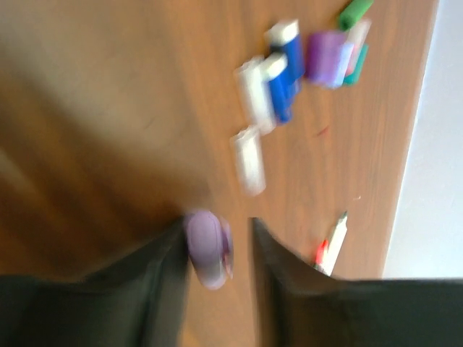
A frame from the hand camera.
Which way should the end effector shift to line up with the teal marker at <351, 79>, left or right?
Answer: right
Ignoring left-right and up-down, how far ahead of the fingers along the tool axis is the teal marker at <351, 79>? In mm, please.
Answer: 123 mm
